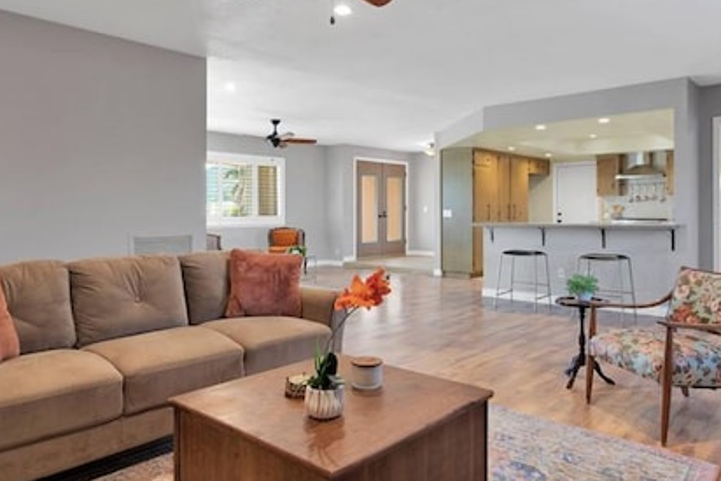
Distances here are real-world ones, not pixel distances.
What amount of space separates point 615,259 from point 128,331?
196 inches

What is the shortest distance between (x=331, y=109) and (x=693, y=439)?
19.1 feet

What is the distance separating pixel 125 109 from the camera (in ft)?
14.6

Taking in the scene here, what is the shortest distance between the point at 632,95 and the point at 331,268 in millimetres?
6586

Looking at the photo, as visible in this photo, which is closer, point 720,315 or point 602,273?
point 720,315

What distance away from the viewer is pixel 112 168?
14.5 ft

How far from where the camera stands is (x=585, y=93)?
20.0 ft

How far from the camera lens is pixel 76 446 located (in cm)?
228

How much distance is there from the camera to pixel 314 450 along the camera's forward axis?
153 cm

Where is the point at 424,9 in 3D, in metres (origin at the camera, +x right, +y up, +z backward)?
(0.45, 1.63, -3.58)

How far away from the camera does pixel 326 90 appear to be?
611 cm

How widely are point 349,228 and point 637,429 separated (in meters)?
8.84

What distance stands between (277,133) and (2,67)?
4899mm

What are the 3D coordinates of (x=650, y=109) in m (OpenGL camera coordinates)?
(3.19, 1.45, -5.62)

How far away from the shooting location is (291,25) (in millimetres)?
3950

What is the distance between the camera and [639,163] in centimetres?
862

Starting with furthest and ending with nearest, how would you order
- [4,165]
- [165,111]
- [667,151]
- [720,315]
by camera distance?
[667,151]
[165,111]
[4,165]
[720,315]

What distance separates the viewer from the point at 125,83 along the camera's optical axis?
444cm

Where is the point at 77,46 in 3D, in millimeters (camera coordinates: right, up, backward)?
(-2244, 1555, -4143)

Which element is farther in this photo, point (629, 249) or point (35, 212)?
point (629, 249)

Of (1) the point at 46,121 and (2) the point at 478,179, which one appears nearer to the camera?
(1) the point at 46,121

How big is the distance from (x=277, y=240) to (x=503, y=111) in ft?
15.5

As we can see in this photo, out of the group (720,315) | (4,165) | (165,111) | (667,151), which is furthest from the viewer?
(667,151)
